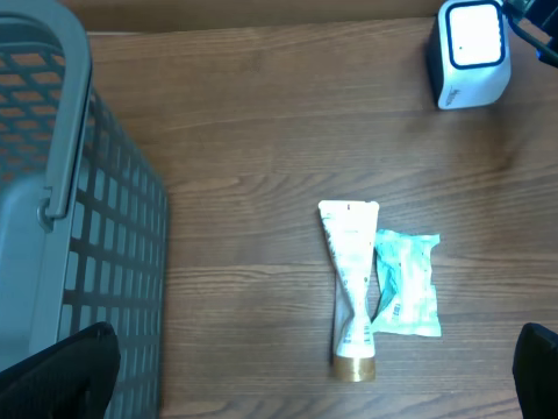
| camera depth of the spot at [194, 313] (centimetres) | 49 |
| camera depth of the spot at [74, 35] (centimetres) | 27 |
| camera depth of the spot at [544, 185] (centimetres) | 48 |
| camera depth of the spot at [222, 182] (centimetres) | 54 |
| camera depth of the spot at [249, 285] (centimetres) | 49 |
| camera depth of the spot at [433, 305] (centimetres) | 43 |
